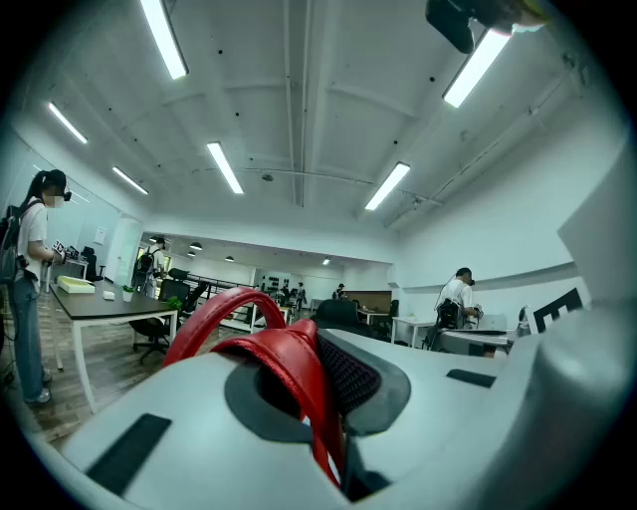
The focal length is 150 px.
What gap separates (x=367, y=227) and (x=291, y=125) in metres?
3.23

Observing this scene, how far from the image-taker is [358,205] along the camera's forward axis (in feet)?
12.79

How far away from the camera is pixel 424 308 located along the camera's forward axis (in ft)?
9.36

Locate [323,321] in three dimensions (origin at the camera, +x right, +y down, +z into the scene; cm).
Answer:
(5.5, 53.8, 116.4)

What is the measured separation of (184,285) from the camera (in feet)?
5.50

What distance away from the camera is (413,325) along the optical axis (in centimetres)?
244.4

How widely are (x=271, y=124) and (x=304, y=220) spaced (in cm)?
245.3

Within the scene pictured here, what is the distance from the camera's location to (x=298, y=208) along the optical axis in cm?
412.2

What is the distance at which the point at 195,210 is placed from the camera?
3.78 meters

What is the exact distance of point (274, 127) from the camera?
207.7 centimetres

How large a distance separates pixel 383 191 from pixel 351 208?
5.984 feet

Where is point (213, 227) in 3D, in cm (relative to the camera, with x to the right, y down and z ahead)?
(-293.9, -78.4, 374.2)

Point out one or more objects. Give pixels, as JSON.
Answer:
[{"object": "red straps", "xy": [290, 364]}]

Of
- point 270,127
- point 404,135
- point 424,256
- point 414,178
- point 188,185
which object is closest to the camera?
point 404,135

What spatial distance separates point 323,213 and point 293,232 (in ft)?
3.40

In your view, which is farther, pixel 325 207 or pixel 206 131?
pixel 325 207

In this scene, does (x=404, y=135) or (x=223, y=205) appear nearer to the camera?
(x=404, y=135)

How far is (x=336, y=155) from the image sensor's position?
8.166 ft
